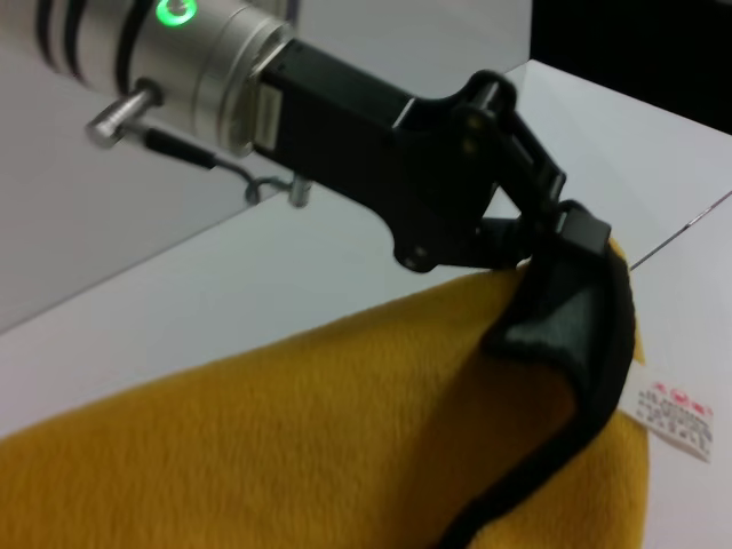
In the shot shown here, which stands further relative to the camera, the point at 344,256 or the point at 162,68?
the point at 344,256

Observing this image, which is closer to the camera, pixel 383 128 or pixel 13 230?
pixel 383 128

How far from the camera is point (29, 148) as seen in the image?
0.648m

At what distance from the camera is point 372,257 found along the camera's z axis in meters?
0.741

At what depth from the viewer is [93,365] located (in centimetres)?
67.4

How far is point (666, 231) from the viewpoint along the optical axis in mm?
702

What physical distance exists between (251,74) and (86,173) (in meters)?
0.460

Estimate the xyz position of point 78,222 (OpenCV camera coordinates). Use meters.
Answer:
(-0.299, -0.054, 0.708)

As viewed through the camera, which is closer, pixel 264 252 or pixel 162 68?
pixel 162 68

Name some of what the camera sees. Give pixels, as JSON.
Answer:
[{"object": "white label", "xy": [675, 415]}]

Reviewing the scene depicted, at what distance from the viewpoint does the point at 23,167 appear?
655 millimetres

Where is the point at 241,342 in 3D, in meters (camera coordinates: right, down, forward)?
(-0.129, 0.065, 0.676)

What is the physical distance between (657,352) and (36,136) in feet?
1.934

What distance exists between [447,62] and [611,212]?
0.984 feet

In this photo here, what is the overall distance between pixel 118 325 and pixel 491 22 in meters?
0.592

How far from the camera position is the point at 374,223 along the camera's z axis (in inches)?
30.67

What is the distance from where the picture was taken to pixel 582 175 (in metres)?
0.786

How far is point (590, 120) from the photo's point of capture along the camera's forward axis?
86.8 cm
